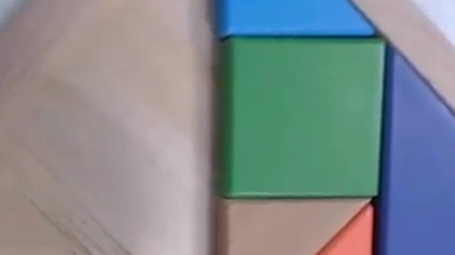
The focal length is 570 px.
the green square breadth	0.035 meters.
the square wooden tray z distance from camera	0.133 meters.
